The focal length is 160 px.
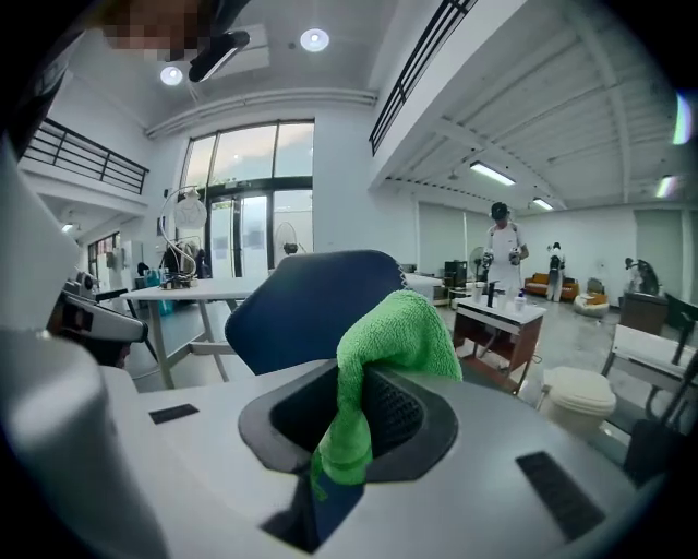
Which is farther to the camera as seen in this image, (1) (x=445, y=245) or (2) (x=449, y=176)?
(1) (x=445, y=245)

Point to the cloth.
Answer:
[382, 355]

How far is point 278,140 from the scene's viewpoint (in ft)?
10.133

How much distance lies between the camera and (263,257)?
3396 millimetres

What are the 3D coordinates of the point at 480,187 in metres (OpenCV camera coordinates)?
(3.181, -2.246, 3.100)

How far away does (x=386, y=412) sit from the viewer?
72 mm

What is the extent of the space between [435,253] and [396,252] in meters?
1.075

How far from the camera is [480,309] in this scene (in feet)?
3.276

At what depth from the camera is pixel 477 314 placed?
1024 mm

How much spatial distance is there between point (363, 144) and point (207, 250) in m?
4.335

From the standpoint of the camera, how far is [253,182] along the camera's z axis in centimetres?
310.7

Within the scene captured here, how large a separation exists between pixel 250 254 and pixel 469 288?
516.1 centimetres

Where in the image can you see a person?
(502, 252)

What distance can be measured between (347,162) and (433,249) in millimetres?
2825

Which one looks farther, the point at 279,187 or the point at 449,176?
the point at 279,187

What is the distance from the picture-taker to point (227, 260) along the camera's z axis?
325.1 centimetres

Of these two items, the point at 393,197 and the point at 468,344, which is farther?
the point at 393,197

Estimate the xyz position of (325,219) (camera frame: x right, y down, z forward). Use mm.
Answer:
(-506, -1223, 3280)

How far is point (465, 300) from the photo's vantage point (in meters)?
1.174
